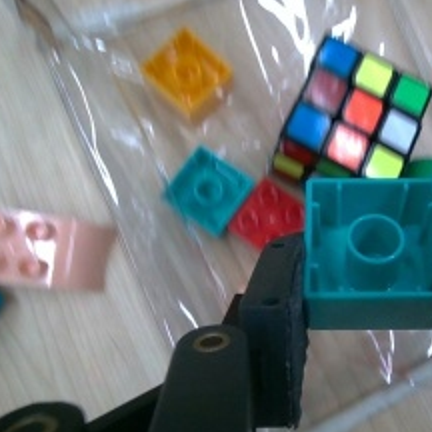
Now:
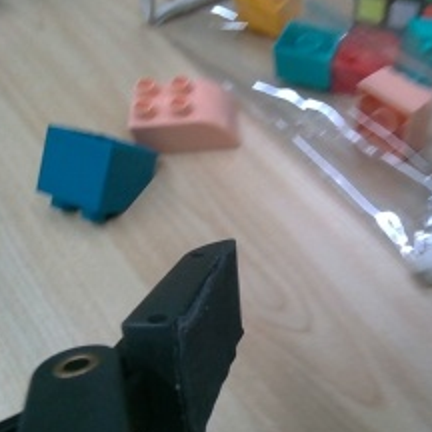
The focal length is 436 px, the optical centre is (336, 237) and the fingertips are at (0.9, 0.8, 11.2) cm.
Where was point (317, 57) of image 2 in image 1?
[214, 211]
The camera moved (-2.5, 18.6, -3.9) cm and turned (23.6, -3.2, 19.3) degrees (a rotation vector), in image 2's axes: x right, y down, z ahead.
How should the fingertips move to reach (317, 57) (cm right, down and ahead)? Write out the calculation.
Match in image 1: (214, 211)
Lens distortion: small
With the camera's turn undone = (214, 211) rotated by (-23.6, 3.2, -19.3) degrees = (261, 435)
Parallax in y = 435 − 57 = 378 px
Pixels from centre = 435 − 237 = 198 px
Depth = (focal length × move down − pixels from centre × move ahead) ÷ parallax = (436 × 18.6 − 198 × (-3.9)) ÷ 378 = (8109.6 − (-772.2)) ÷ 378 = 8881.8 ÷ 378 = 23.5 cm
Right of the camera = (x − centre x) × depth ÷ focal length = (317 − 336) × 23.5 ÷ 436 = -1.0 cm
Down from the camera = (y − centre y) × depth ÷ focal length = (57 − 237) × 23.5 ÷ 436 = -9.7 cm
From the fingertips = (right, down, depth) − fingertips = (-1.0, -9.7, 23.5) − (0.9, 0.8, 11.2) = (-1.9, -10.5, 12.3) cm
Would closing now pinch that exact spot? no
